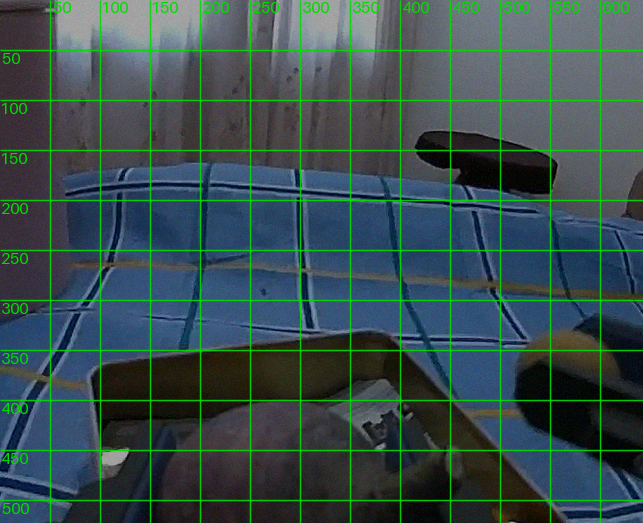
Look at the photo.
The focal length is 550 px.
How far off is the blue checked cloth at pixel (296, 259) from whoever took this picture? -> 16.7 inches.
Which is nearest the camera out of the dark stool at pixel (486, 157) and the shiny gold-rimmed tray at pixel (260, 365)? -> The shiny gold-rimmed tray.
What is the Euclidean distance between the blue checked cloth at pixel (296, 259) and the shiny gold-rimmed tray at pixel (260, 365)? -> 7.1 inches.
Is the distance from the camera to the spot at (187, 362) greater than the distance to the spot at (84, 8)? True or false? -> False.
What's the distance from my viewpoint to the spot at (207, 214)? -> 17.2 inches.
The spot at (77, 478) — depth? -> 8.1 inches.
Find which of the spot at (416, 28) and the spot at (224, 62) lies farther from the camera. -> The spot at (416, 28).
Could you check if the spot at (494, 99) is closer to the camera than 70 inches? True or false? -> False.
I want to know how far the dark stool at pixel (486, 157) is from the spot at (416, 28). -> 32.4 inches.
